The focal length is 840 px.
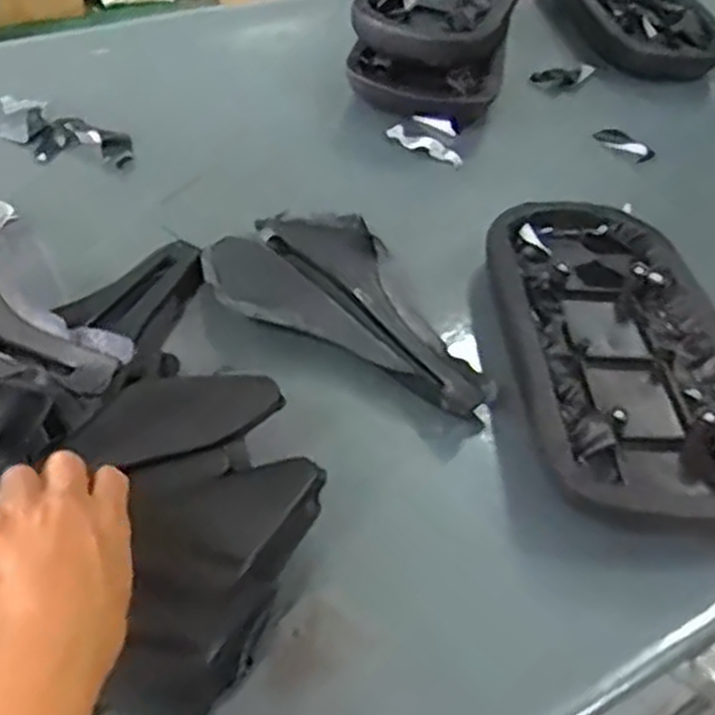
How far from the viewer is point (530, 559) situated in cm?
55.0

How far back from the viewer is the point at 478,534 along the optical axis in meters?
0.553

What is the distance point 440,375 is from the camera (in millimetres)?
593

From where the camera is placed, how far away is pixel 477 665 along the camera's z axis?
1.729 ft

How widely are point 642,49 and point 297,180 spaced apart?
407mm

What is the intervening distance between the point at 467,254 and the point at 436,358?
0.247 m

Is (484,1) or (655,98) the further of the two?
(655,98)

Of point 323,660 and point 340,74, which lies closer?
point 323,660

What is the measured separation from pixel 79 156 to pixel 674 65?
0.646 m

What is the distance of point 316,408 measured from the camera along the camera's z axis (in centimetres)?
57.1

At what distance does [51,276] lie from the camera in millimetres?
701

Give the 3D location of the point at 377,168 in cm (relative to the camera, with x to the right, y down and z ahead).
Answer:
(1.9, -18.8, 82.4)

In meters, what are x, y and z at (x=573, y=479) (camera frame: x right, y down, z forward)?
(0.123, 0.068, 0.512)

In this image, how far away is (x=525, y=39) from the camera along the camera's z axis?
1.079 m

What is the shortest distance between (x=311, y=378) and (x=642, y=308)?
25.2 cm

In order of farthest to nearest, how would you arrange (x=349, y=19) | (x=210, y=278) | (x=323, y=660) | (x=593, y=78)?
1. (x=593, y=78)
2. (x=349, y=19)
3. (x=210, y=278)
4. (x=323, y=660)

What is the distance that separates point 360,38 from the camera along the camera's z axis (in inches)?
31.70

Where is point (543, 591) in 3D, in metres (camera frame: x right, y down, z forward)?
(0.111, 0.139, 0.546)

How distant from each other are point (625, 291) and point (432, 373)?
168 millimetres

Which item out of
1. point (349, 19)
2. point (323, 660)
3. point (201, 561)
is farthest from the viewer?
point (349, 19)

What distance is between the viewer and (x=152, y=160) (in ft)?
3.037

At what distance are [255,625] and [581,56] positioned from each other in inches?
31.71
